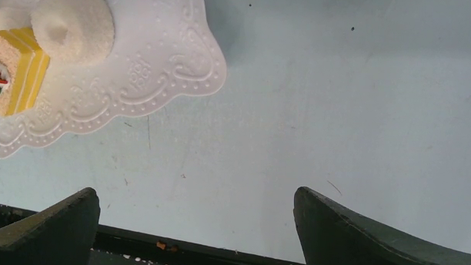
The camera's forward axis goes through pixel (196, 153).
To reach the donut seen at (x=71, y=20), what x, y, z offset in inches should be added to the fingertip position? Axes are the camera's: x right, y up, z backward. [-3.2, 4.2, -2.7]
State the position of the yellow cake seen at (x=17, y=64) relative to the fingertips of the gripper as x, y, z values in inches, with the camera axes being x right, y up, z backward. [-5.1, 3.3, -3.6]
